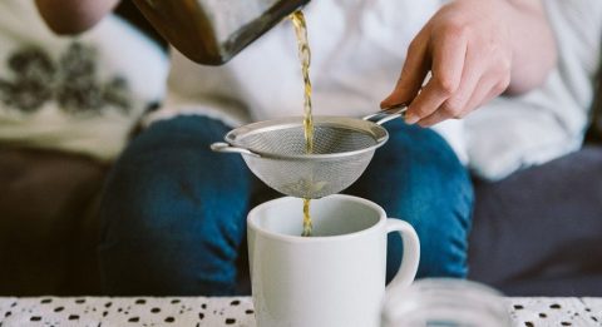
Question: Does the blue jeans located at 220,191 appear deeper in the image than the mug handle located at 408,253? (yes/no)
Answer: Yes

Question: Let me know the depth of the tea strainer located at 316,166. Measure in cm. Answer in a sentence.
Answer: The tea strainer located at 316,166 lies at roughly 74.0 cm from the camera.

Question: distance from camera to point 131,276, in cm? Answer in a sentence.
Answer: Point 131,276 is at a depth of 95.7 cm.

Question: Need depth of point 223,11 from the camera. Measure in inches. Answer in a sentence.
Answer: The z-distance from the camera to point 223,11 is 26.8 in.

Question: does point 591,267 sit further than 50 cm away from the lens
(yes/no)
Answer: Yes

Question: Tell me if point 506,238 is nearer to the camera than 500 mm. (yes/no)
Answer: No

